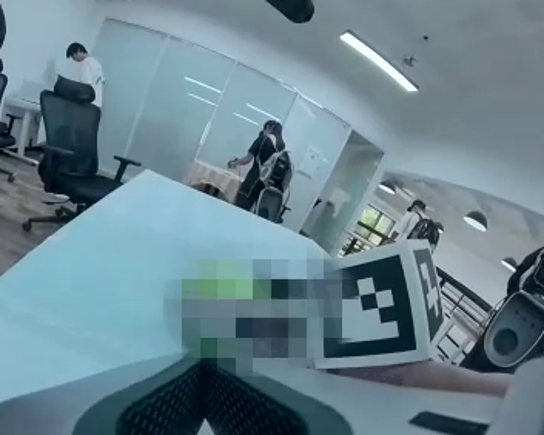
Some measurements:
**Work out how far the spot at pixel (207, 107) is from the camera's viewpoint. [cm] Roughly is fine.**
It's about 317 centimetres away.

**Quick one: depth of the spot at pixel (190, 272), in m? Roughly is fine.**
Estimated at 0.31 metres.

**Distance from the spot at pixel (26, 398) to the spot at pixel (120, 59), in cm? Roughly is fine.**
Looks like 390 centimetres.

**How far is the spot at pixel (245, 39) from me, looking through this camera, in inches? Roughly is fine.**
About 121 inches from the camera.

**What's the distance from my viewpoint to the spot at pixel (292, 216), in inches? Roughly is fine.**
It's about 166 inches away.

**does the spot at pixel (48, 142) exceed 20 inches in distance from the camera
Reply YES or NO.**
YES

